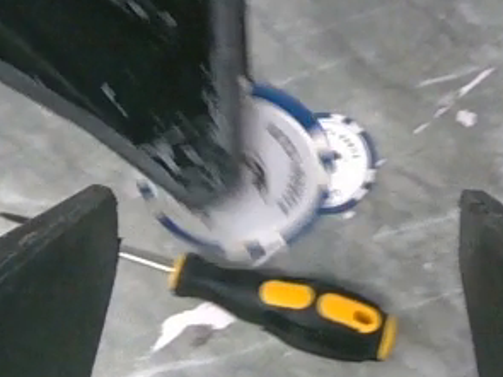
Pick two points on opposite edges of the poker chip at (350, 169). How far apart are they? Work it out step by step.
Actual size ≈ 3.6 cm
Endpoints: (349, 117), (352, 209)
Size in the image = √((352 − 349)² + (209 − 117)²) = 92 px
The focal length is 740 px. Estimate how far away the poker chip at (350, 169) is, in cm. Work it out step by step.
Distance = focal length × actual size / size in the image = 740 × 3.6 / 92 = 29.0 cm
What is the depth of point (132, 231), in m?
0.293
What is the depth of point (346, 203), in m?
0.291
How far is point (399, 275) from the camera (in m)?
0.290
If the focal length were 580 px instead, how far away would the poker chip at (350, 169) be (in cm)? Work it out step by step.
Distance = focal length × actual size / size in the image = 580 × 3.6 / 92 = 22.7 cm
